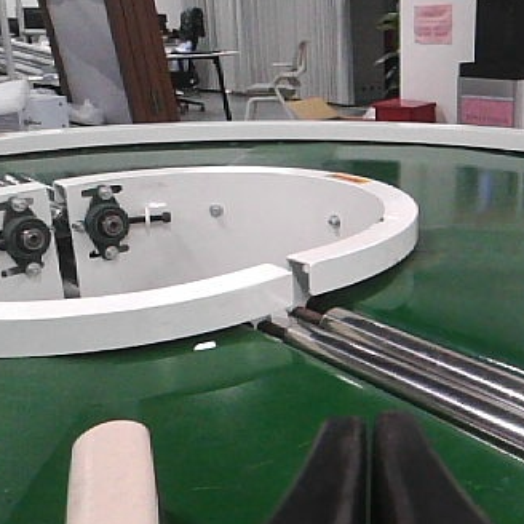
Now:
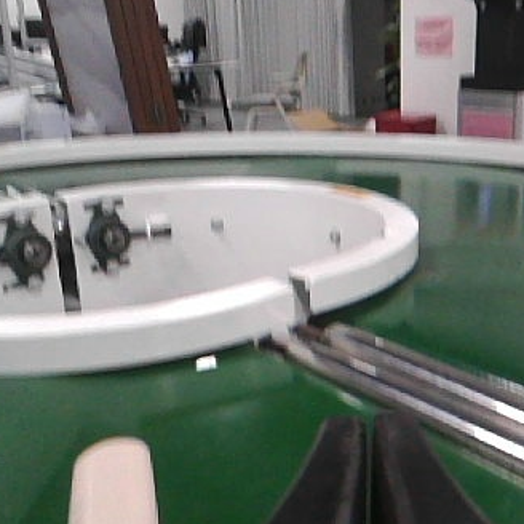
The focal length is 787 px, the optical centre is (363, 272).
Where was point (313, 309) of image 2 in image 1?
[312, 292]
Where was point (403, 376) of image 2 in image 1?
[401, 359]
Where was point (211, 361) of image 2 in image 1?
[210, 344]
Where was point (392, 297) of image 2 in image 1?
[391, 281]
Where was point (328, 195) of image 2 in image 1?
[327, 182]
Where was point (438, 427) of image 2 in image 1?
[437, 409]
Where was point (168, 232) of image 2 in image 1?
[167, 218]
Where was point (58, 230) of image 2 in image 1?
[56, 216]
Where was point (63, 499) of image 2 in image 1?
[62, 479]
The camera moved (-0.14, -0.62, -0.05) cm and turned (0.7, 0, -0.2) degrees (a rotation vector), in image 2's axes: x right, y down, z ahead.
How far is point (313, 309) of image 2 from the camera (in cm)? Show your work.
Same point in image 1: (312, 292)
Lens distortion: small
With the camera's turn undone = (312, 292) rotated by (-0.7, 0, 0.2) degrees = (312, 301)
Shift in y = 301 − 309 = -8 px, too small to triangulate
Estimated depth ≈ 72.5 cm
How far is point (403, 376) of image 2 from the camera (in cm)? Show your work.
Same point in image 1: (401, 359)
Lens distortion: small
With the camera's turn undone = (401, 359) rotated by (-0.7, 0, 0.2) degrees = (401, 369)
Shift in y = 369 − 376 = -7 px, too small to triangulate
Estimated depth ≈ 62.2 cm
